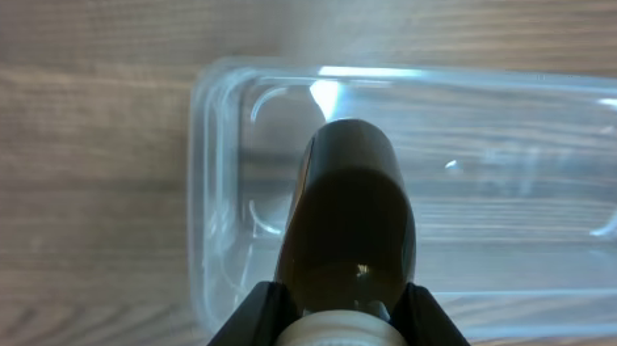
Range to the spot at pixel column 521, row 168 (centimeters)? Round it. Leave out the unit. 30
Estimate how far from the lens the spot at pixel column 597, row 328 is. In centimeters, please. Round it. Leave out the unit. 34
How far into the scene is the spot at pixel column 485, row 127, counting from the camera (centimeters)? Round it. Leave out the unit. 29
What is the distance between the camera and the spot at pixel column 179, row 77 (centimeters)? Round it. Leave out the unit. 27
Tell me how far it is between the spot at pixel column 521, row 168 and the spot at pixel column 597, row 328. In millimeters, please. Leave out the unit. 160
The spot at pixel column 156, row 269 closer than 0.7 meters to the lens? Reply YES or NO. YES
